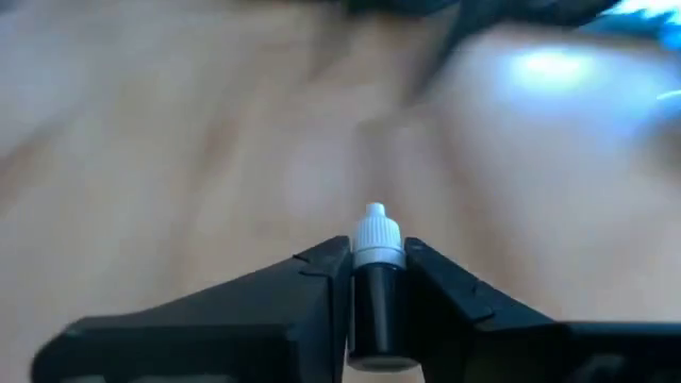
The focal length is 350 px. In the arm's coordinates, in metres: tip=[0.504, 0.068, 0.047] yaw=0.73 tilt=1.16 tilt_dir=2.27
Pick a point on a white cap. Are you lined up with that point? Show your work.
White cap: at (377, 240)
Going straight down, the gripper lands at: (381, 252)
Error right in the image ≈ -0.003 m
Error up in the image ≈ -0.005 m (measured in the arm's xy plane; from this camera angle, the point appears above the landing spot)
Image right, in the arm's axes = (cos(yaw), sin(yaw)) = (cos(0.73), sin(0.73)) = (0.745, 0.667)
Image up, in the arm's axes = (-sin(yaw), cos(yaw)) = (-0.667, 0.745)
Move = error right * image right + error up * image up = -0.003 * (0.745, 0.667) + (-0.005) * (-0.667, 0.745) = (0.001, -0.006) m
New position = tip + move = (0.504, 0.068) + (0.001, -0.006) = (0.505, 0.062) m
Length of the move = sqrt(0.001^2 + (-0.006)^2) = 0.006 m
Lined up (within 0.02 m)? 0.006 < 0.02, so yes
